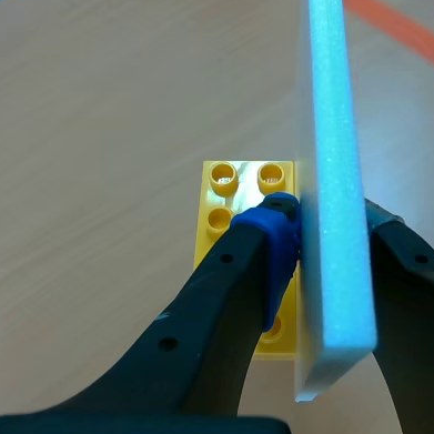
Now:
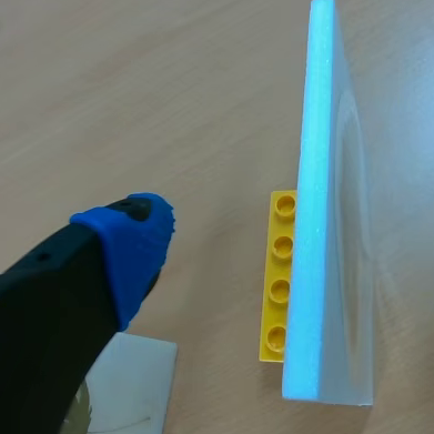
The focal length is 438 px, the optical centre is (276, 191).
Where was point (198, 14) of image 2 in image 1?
[24, 266]
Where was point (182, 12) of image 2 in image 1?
[9, 262]
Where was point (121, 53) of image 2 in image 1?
out of view
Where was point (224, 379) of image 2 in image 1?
out of view
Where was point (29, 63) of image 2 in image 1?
out of view
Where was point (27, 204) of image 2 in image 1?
out of view
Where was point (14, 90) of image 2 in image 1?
out of view
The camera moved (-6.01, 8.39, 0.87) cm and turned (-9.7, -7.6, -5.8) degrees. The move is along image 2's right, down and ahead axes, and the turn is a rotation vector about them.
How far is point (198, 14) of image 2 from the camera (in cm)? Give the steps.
In image 1: (24, 266)
Lens distortion: small
Corrected for the turn = (24, 266) rotated by (9.7, 7.6, 5.8) degrees = (96, 168)
Disparity in y = 168 - 14 = 154 px
Pixels from centre = 168 - 191 = -23 px
Depth = (focal length * move down - pixels from centre * move ahead) / disparity = (438 * 8.39 - (-23) * 0.87) / 154 = (3674.82 - (-20.01)) / 154 = 3694.83 / 154 = 24.0 cm
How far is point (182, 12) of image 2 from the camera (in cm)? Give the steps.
In image 1: (9, 262)
Lens distortion: small
Corrected for the turn = (9, 262) rotated by (9.7, 7.6, 5.8) degrees = (83, 163)
Disparity in y = 163 - 12 = 151 px
Pixels from centre = 163 - 191 = -28 px
Depth = (focal length * move down - pixels from centre * move ahead) / disparity = (438 * 8.39 - (-28) * 0.87) / 151 = (3674.82 - (-24.36)) / 151 = 3699.18 / 151 = 24.5 cm
